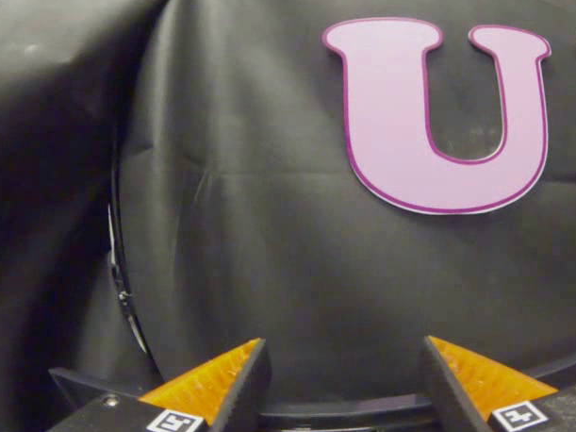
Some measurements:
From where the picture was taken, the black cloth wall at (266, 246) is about 36.3 centimetres away.
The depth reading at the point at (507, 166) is 30.2 centimetres.
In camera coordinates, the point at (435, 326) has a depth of 33.9 centimetres.
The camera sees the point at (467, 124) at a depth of 31.1 centimetres.
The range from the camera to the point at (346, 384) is 36.3 centimetres.
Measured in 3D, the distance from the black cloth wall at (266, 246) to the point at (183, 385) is 26.7 centimetres.
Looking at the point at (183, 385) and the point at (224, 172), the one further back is the point at (224, 172).
